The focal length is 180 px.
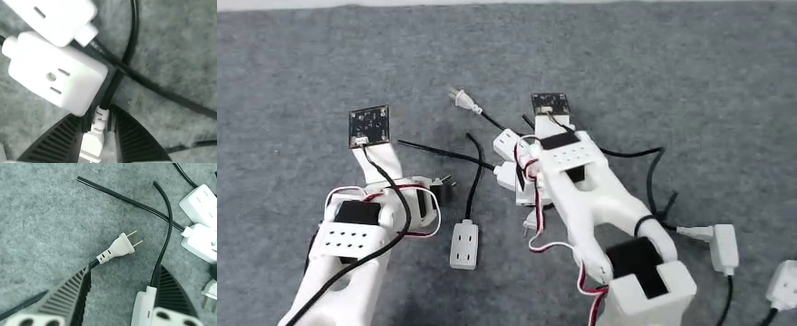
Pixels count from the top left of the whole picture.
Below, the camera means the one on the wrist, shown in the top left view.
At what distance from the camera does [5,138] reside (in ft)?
0.436

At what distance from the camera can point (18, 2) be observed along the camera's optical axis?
0.264 ft

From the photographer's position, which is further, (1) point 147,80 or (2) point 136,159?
(1) point 147,80

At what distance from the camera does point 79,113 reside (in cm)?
10.0

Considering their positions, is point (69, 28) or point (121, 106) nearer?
point (69, 28)

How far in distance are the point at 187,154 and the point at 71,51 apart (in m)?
0.114

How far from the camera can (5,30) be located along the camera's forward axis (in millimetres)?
105

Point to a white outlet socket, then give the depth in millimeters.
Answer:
[54, 76], 96 millimeters

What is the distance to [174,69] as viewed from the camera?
11.0 cm

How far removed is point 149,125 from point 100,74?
0.059 metres

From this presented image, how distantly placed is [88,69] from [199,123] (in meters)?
0.088

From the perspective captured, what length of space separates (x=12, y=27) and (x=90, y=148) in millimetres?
92

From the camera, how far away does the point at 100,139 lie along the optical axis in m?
0.117

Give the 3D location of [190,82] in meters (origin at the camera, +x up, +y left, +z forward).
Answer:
(-0.001, -0.052, 0.113)

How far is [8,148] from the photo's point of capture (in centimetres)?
13.6

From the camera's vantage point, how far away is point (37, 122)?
0.417 ft

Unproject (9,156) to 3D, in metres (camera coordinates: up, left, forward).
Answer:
(-0.060, 0.079, 0.140)

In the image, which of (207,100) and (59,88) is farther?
(207,100)
